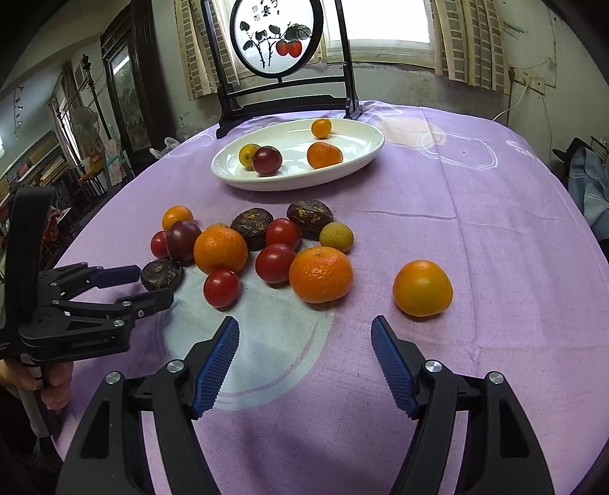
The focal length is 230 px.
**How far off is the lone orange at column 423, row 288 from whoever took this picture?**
It's about 12.9cm away.

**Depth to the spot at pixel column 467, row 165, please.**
26.2cm, roughly.

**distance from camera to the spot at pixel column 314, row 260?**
The camera is 15.4cm from the spot at pixel column 314, row 260.

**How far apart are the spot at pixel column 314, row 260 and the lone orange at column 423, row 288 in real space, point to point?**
About 7.2cm apart.

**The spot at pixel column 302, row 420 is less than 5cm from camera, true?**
No

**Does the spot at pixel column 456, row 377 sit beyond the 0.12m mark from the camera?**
No

